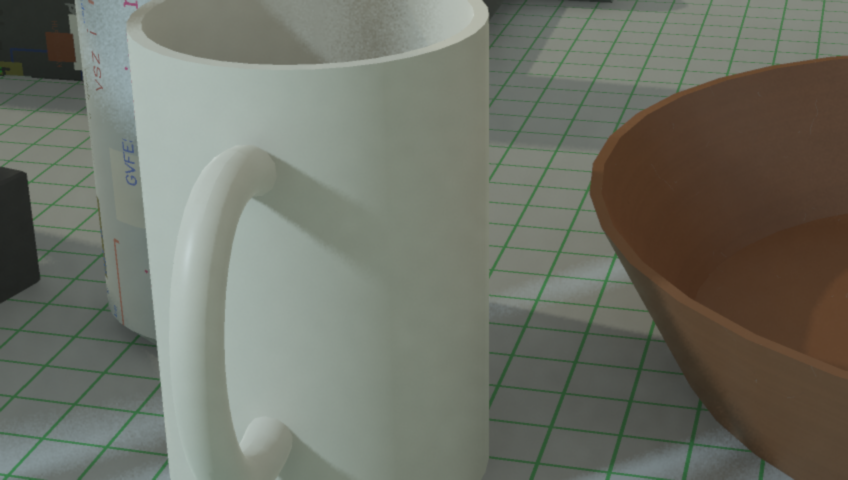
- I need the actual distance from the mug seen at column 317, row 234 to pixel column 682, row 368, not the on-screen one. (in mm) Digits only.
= 119
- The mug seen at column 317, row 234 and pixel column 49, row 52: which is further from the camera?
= pixel column 49, row 52
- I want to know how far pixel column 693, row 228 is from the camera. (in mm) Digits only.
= 439
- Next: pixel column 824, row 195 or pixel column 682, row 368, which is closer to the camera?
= pixel column 682, row 368
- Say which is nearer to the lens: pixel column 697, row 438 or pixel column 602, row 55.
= pixel column 697, row 438
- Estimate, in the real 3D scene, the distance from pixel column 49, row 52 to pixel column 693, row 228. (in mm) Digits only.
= 296
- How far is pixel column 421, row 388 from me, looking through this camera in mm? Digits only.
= 322
